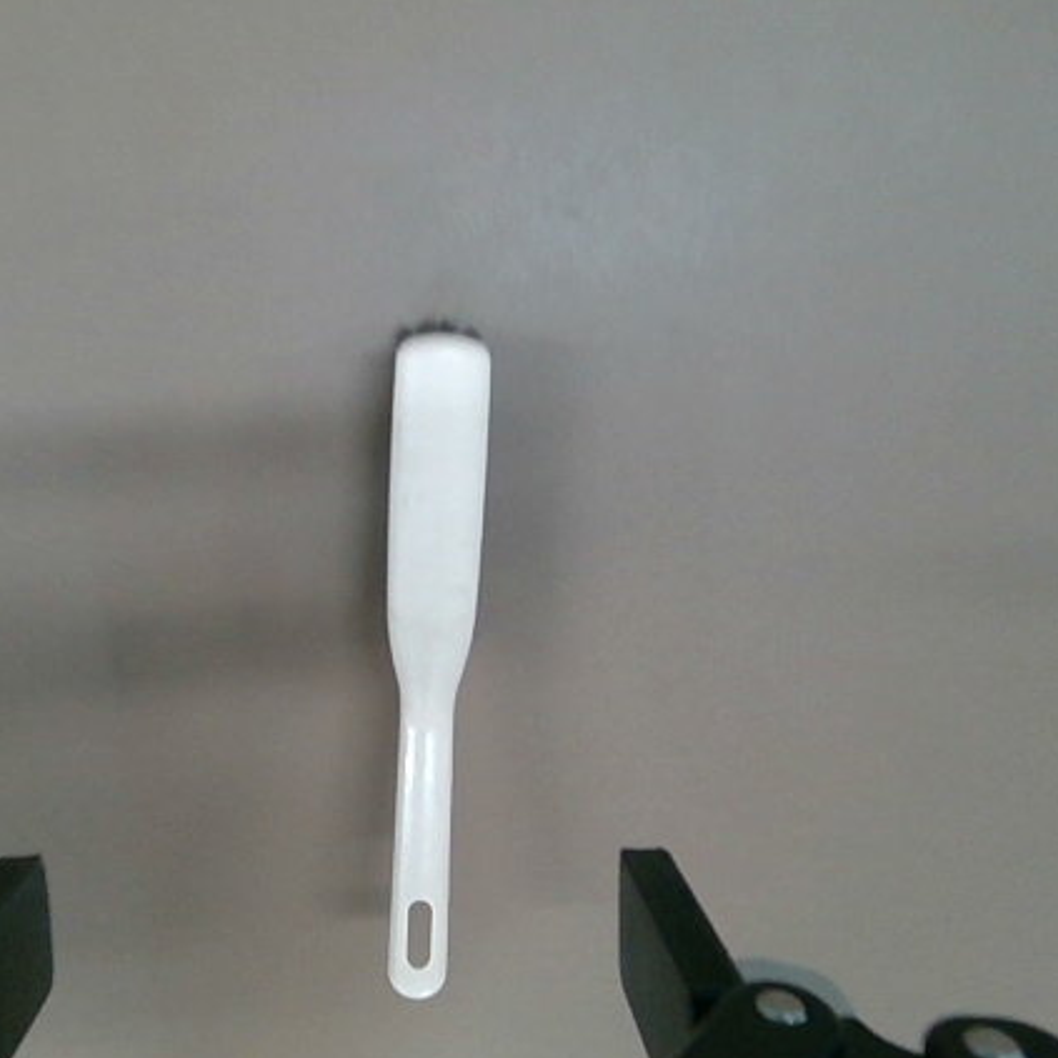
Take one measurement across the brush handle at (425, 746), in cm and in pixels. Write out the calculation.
Physical size ~ 28.8 cm
Edges: (415, 997), (444, 334)
Size in the image = sqrt((444 - 415)**2 + (997 - 334)**2) = 664 px
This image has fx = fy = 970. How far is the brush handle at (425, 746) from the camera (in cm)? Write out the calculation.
Distance = focal length * physical size / size in the image = 970 * 28.8 / 664 = 42.1 cm
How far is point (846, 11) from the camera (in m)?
0.399
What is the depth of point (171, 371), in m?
0.438
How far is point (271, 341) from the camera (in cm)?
43.4
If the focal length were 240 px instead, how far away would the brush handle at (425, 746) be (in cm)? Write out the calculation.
Distance = focal length * physical size / size in the image = 240 * 28.8 / 664 = 10.4 cm
